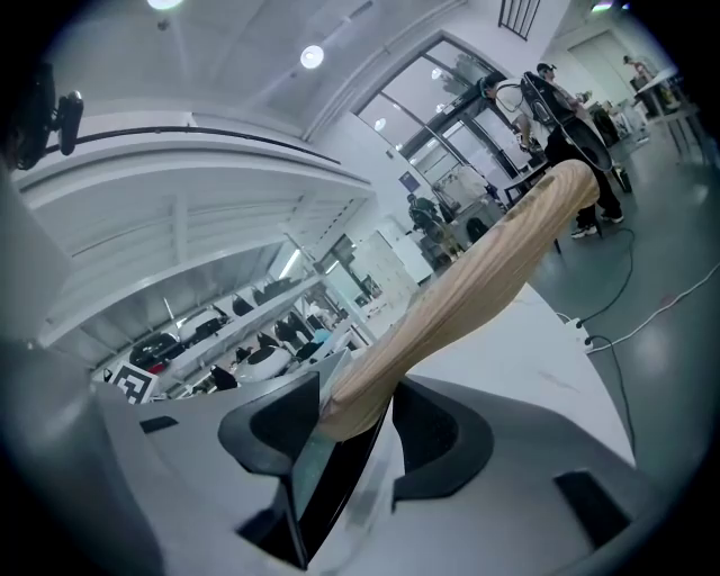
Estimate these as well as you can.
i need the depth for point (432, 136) About 277.9 cm.
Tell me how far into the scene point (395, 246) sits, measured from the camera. About 343.5 cm.
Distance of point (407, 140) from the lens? About 301.6 cm.
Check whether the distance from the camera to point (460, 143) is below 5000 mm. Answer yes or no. Yes.
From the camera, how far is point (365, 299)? About 467.8 cm.
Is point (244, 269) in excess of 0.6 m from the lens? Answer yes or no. Yes.
